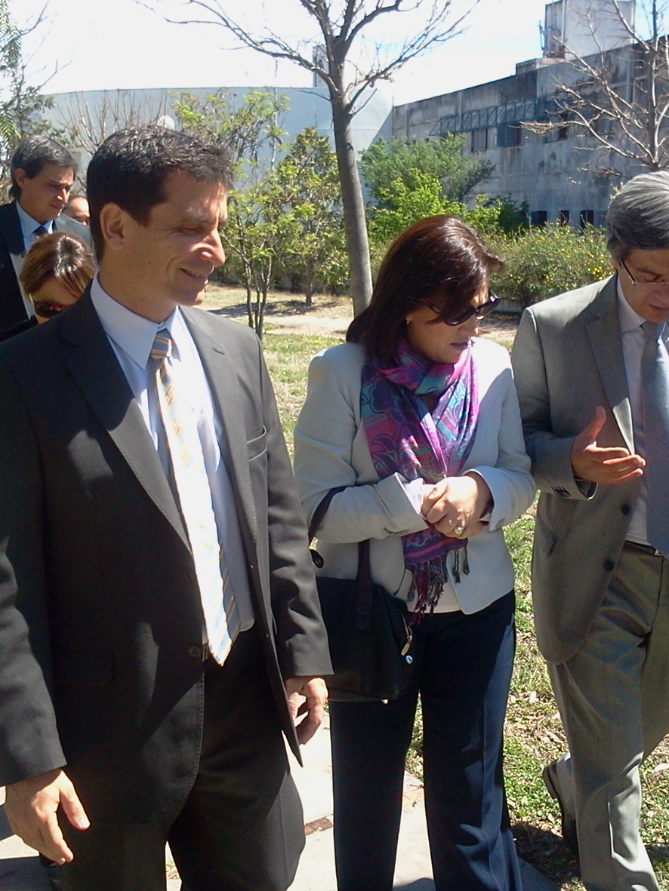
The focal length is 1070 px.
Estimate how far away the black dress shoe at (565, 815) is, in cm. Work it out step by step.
Opposite edges: (547, 764), (578, 855)
True size parallel to the image plane ≈ 29.3 cm
Size in pixels = √((578 − 547)² + (855 − 764)²) = 96 px
Distance from the camera = focal length × true size ÷ size in pixels = 1070 × 29.3 ÷ 96 = 326.6 cm
